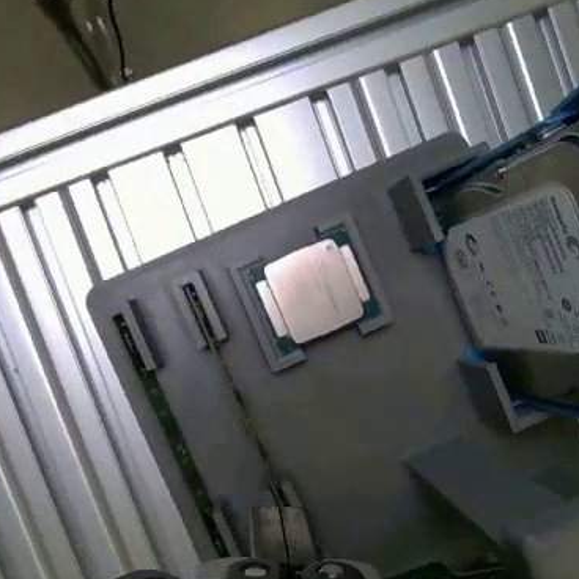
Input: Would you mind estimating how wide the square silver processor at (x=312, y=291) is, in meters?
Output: 0.049
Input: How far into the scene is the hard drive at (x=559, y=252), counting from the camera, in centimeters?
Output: 20.7
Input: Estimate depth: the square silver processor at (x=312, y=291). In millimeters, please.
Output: 298
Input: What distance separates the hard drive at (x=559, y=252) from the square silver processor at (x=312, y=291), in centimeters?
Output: 11.6
